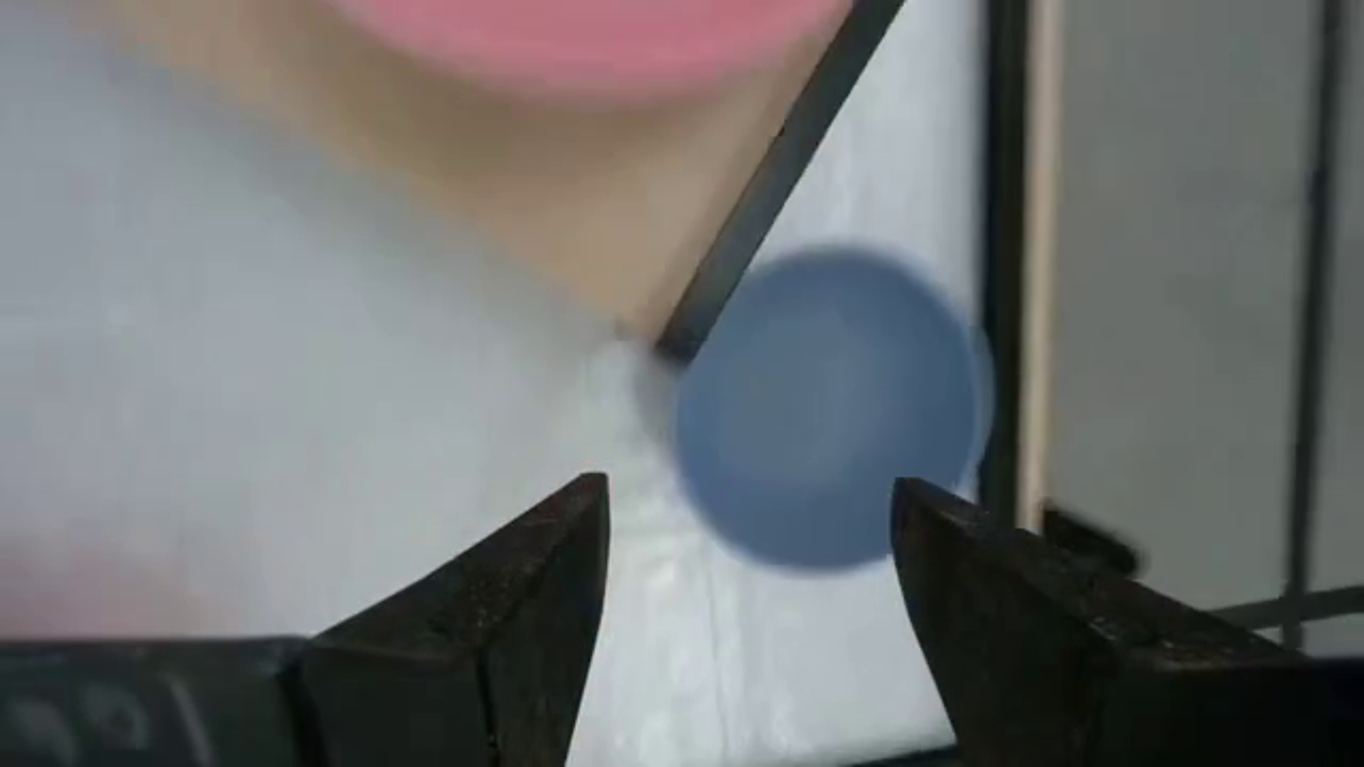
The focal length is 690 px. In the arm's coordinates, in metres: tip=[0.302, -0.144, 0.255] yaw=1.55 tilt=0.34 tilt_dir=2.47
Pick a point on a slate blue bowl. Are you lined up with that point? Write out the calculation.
Slate blue bowl: at (830, 416)
Going straight down, the gripper lands at: (599, 374)
Offset right in the image ≈ 0.132 m
Offset up in the image ≈ -0.025 m
Image right, in the arm's axes = (cos(yaw), sin(yaw)) = (cos(1.55), sin(1.55)) = (0.021, 1.000)
Image up, in the arm's axes = (-sin(yaw), cos(yaw)) = (-1.000, 0.021)
Move = offset right × image right + offset up × image up = 0.132 × (0.021, 1.000) + (-0.025) × (-1.000, 0.021) = (0.028, 0.131) m
Goal = tip + move = (0.302, -0.144) + (0.028, 0.131) = (0.330, -0.013) m
Length of the move = √(0.028² + 0.131²) = 0.134 m
Lined up (within 0.02 m)? 0.134 ≥ 0.02, so no
